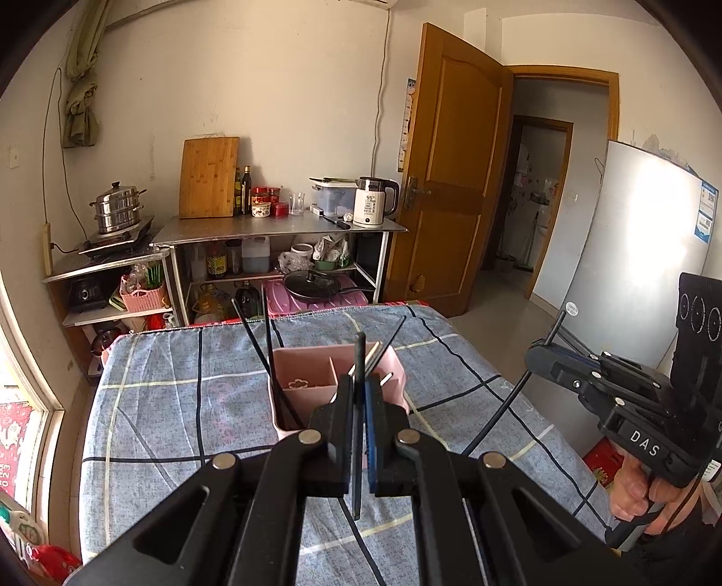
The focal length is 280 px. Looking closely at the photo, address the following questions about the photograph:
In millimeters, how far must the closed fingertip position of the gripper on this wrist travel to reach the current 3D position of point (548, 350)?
119

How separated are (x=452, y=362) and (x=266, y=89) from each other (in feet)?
5.054

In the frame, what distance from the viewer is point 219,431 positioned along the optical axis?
13.05 inches

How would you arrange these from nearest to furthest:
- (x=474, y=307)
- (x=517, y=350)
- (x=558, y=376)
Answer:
1. (x=558, y=376)
2. (x=517, y=350)
3. (x=474, y=307)

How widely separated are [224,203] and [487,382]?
139.4 cm

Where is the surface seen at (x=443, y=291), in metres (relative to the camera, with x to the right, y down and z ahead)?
(0.604, -0.131, 1.878)

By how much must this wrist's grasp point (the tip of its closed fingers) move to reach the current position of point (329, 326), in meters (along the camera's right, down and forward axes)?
(-0.057, 0.000, 0.454)

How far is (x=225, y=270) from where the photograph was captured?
1375 mm

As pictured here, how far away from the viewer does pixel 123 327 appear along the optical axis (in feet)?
3.600

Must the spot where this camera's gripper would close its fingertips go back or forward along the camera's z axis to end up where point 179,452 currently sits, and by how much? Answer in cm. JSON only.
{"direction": "forward", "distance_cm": 15.4}

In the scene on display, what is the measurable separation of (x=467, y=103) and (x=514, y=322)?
1.784 metres

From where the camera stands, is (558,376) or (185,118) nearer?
(558,376)

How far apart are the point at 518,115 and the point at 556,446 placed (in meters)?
3.359

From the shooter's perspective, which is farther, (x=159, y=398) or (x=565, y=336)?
(x=565, y=336)

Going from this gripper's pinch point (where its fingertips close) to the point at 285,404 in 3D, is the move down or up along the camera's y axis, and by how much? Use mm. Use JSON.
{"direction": "down", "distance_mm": 67}

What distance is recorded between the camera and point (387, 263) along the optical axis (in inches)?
60.99

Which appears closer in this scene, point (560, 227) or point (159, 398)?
point (159, 398)

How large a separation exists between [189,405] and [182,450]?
85mm

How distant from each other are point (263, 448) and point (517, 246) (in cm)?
403.0

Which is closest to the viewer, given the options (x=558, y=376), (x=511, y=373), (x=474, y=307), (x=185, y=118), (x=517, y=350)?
(x=558, y=376)

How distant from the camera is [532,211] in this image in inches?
125.58

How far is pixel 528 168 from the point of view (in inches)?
109.65

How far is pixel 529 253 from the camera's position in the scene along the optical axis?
11.462 feet

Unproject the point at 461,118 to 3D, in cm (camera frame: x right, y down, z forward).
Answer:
(59.2, -108.5, 121.7)

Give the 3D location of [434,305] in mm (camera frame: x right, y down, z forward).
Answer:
(549, -31, 1911)

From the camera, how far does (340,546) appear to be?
226 millimetres

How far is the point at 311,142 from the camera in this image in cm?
133.4
